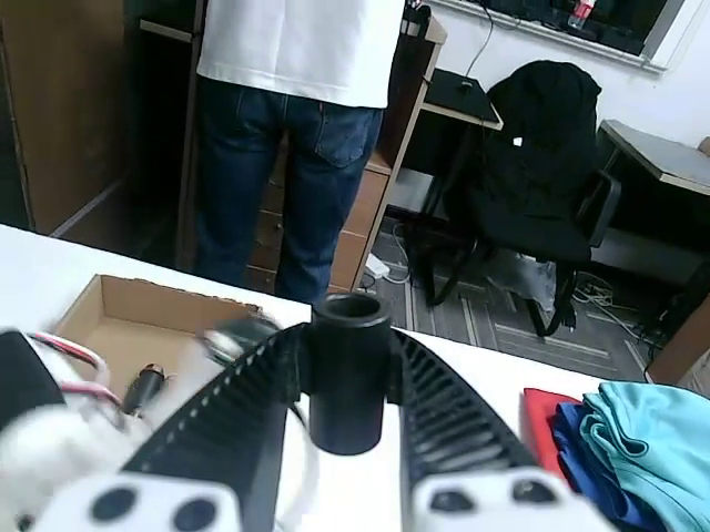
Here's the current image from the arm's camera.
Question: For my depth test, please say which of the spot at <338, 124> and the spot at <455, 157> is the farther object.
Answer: spot at <455, 157>

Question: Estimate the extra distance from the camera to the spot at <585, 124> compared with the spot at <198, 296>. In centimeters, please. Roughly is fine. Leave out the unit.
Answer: 137

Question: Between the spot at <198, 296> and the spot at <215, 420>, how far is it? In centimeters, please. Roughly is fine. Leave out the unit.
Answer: 40

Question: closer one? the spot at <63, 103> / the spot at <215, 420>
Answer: spot at <215, 420>

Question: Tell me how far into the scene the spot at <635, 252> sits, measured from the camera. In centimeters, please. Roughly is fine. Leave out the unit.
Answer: 239

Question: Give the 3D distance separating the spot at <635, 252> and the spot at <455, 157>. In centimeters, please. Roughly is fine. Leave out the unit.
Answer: 112

